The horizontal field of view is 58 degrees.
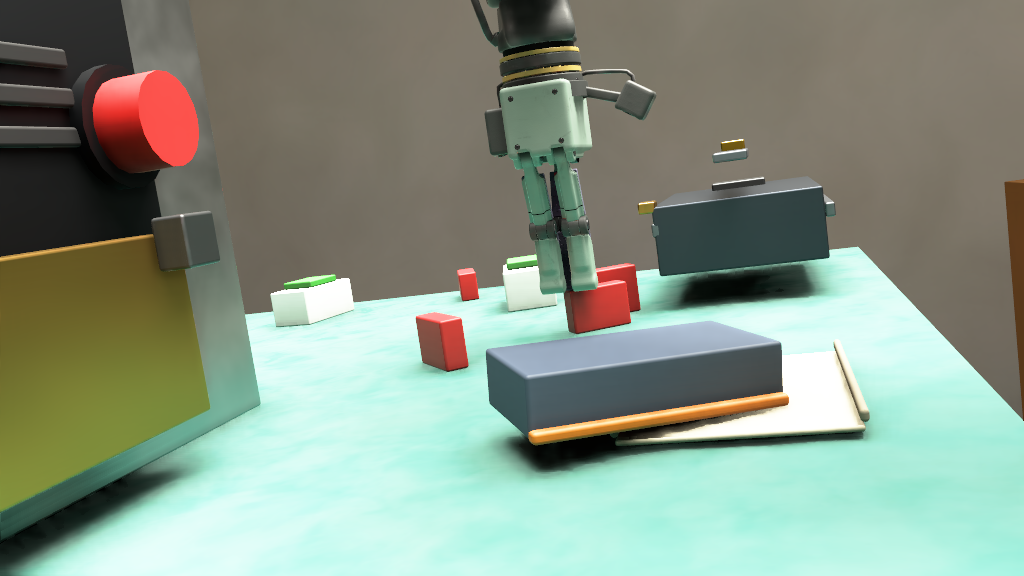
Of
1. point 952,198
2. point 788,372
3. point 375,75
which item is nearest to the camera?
point 788,372

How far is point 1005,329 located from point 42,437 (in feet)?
7.857

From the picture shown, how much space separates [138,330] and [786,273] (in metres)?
0.650

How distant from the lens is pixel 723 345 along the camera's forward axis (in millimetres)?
444

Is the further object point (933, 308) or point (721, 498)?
point (933, 308)

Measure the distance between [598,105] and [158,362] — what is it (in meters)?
2.121

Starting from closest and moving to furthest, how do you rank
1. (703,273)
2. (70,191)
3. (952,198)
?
(70,191)
(703,273)
(952,198)

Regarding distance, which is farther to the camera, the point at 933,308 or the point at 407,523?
the point at 933,308

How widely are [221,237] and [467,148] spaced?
200.2cm

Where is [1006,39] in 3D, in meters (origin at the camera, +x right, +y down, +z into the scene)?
(1.182, -0.594, 2.216)

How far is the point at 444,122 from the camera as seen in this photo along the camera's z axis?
260.0 cm

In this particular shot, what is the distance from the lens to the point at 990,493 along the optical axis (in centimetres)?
32.5

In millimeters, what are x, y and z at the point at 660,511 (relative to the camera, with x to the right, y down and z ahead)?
(56, 85, 352)

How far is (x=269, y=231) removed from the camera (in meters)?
2.790

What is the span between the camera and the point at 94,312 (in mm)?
431

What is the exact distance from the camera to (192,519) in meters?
0.422

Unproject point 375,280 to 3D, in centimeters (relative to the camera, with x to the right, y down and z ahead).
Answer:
(-40.1, -2.2, 272.6)

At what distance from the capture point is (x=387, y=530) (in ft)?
1.225

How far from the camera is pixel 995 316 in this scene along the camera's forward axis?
2314 millimetres

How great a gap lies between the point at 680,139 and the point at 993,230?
80.0cm

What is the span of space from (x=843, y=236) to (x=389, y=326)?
1.739 m

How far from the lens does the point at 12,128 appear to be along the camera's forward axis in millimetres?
437

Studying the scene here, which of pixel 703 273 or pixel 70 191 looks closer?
pixel 70 191
